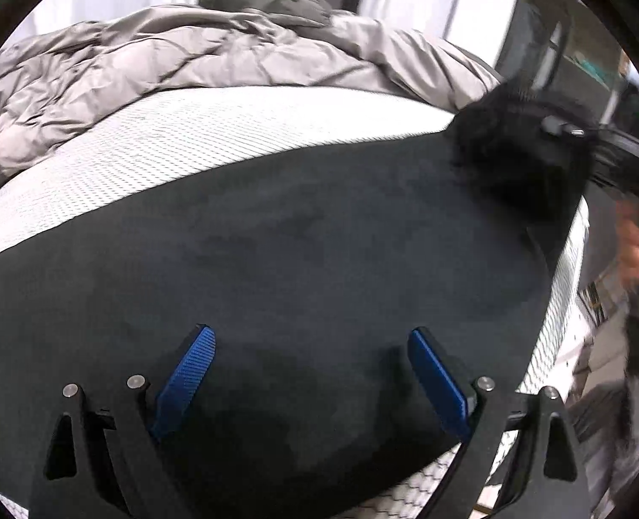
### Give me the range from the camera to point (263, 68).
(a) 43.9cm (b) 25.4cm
(a) 43.9cm

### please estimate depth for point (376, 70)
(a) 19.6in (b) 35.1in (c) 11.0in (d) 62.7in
(a) 19.6in

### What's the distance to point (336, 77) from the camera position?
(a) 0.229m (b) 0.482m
(b) 0.482m

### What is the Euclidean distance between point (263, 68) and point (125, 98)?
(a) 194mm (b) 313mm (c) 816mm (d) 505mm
(b) 313mm

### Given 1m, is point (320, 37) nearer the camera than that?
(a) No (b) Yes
(b) Yes

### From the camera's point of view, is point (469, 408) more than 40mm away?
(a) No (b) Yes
(b) Yes

